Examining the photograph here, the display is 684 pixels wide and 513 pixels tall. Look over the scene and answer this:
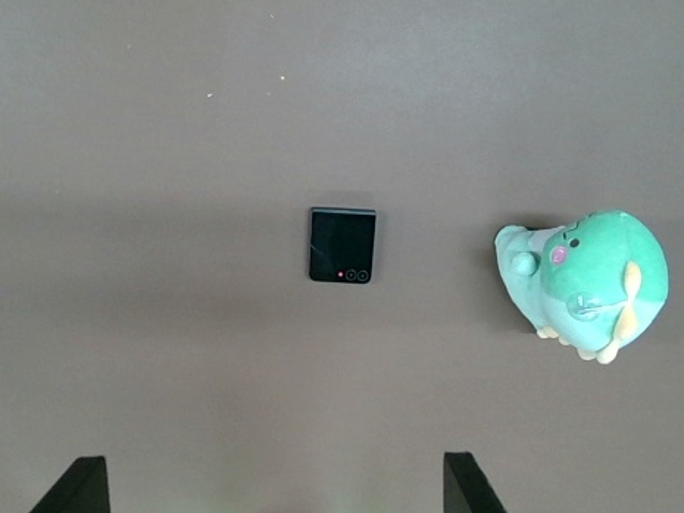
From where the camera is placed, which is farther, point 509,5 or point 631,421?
point 631,421

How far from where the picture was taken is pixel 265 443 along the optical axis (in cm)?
70.8

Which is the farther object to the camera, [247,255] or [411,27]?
[247,255]

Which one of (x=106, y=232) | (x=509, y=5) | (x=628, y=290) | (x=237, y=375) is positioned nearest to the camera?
(x=628, y=290)

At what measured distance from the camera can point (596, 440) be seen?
27.99 inches

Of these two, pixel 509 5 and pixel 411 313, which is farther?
pixel 411 313

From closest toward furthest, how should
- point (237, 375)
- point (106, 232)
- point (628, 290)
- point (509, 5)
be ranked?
point (628, 290), point (509, 5), point (106, 232), point (237, 375)

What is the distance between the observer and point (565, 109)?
2.031 ft

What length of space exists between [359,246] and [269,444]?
27.9cm

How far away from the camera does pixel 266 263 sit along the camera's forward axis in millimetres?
655

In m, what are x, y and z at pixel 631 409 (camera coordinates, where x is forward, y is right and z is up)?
(0.702, 0.350, -0.185)

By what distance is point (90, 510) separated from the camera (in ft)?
0.445

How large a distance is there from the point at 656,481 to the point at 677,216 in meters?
0.336

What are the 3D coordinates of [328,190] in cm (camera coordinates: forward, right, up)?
(63.6, -1.5, 7.4)

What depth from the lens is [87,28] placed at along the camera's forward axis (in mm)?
592

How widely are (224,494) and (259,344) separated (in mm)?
214

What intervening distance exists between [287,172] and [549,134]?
287 mm

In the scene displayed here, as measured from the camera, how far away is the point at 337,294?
2.180 ft

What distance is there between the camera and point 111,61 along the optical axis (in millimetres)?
600

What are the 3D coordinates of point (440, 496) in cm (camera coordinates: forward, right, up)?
(72.7, 12.5, -30.5)

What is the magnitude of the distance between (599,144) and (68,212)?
0.597m

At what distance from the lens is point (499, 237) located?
63.8cm

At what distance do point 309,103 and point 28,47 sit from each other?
0.310 meters
